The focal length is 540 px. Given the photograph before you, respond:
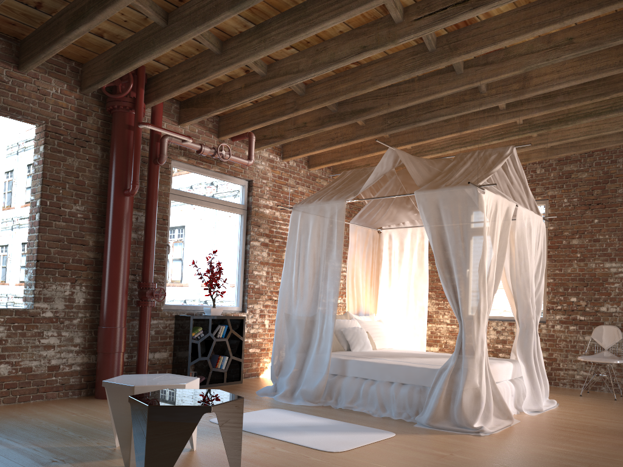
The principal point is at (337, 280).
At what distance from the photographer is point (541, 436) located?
4.42 metres

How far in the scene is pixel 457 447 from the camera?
398 cm

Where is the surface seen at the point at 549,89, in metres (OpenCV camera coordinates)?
(2.14, -1.95, 5.47)

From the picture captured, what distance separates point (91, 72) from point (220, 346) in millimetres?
3328

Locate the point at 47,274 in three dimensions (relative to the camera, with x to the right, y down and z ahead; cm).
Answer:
(-281, -5, 519)

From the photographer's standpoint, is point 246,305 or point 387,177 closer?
point 387,177

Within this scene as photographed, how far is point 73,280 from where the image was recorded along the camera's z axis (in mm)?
5384

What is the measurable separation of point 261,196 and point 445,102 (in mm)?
2764

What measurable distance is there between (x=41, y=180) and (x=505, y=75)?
458 cm

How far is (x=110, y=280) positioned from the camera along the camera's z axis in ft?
17.8

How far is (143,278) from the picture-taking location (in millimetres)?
5772

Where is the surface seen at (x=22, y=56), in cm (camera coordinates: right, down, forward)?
(-291, -205, 494)

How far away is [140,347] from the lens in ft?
18.8

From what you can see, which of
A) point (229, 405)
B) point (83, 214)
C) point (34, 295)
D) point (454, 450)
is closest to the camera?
point (229, 405)

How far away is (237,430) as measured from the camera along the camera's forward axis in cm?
293

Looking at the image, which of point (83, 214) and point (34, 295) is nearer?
point (34, 295)

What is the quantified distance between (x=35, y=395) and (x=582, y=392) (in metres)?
6.18

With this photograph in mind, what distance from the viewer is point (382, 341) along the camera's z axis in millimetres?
6865

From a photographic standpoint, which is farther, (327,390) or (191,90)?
(191,90)

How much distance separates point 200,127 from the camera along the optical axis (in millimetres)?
6615

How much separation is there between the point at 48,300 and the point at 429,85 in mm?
4402

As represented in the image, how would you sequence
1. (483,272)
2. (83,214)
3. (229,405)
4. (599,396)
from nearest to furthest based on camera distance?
1. (229,405)
2. (483,272)
3. (83,214)
4. (599,396)

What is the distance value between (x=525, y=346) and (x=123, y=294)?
4.26 meters
